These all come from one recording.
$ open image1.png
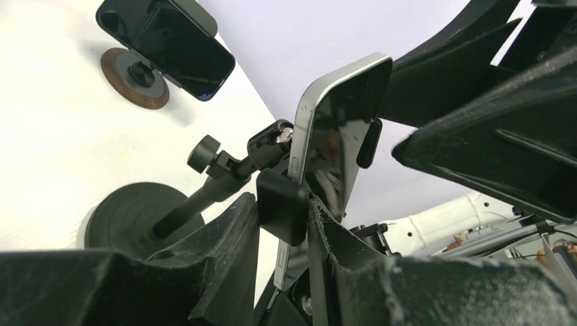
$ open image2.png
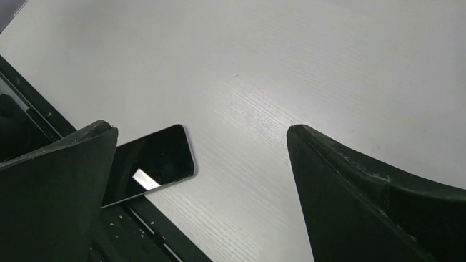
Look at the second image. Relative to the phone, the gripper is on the right.
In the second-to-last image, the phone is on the left.
